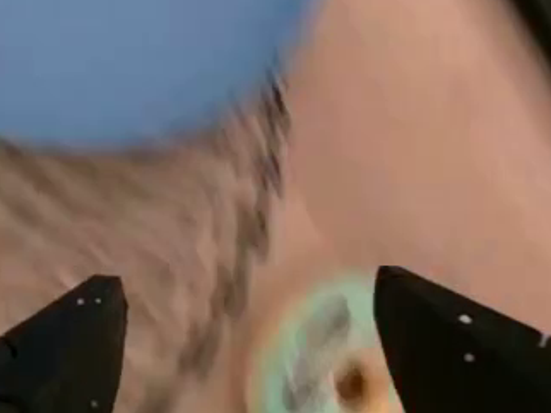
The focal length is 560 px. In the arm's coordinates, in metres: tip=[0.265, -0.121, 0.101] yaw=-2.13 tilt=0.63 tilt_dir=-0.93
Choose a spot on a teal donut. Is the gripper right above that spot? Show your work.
Teal donut: pixel (329, 384)
Going straight down, the gripper lands at: (160, 303)
Offset right in the image ≈ 0.057 m
Offset up in the image ≈ -0.028 m
Image right, in the arm's axes = (cos(yaw), sin(yaw)) = (cos(-2.13), sin(-2.13)) = (-0.531, -0.848)
Image up, in the arm's axes = (-sin(yaw), cos(yaw)) = (0.848, -0.531)
Move = offset right × image right + offset up × image up = 0.057 × (-0.531, -0.848) + (-0.028) × (0.848, -0.531) = (-0.054, -0.033) m
Target = tip + move = (0.265, -0.121) + (-0.054, -0.033) = (0.211, -0.154) m
Length of the move = √((-0.054)² + (-0.033)²) = 0.063 m
Lined up (within 0.02 m)? 0.063 ≥ 0.02, so no
